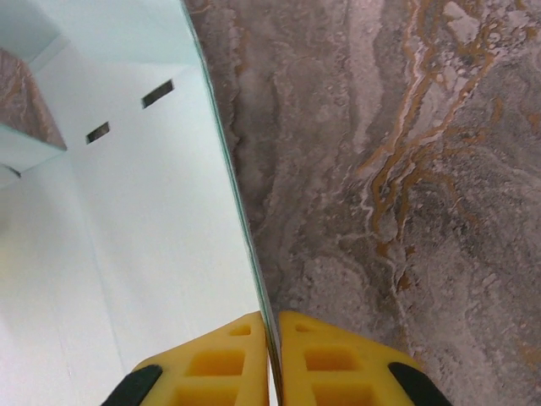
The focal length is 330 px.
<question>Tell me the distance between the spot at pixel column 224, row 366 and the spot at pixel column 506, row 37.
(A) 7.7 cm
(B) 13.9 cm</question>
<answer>(B)</answer>
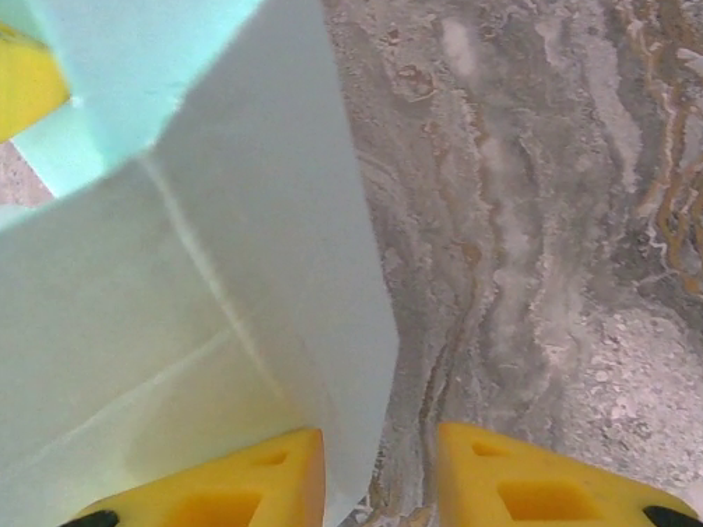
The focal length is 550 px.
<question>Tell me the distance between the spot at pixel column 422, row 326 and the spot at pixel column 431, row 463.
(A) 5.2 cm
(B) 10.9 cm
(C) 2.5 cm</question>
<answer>(A)</answer>
